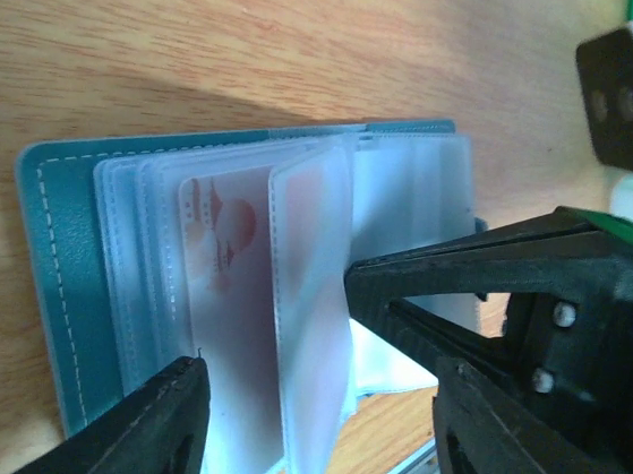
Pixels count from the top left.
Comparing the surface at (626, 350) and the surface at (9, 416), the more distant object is the surface at (626, 350).
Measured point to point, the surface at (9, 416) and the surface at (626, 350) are 14.3 centimetres apart.
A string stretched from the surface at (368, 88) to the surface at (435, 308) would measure 7.9 centimetres.
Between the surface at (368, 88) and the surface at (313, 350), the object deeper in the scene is the surface at (368, 88).
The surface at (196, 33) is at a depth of 10.1 centimetres.
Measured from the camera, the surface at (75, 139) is 8.7 centimetres away.
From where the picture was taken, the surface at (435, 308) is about 15.7 centimetres away.
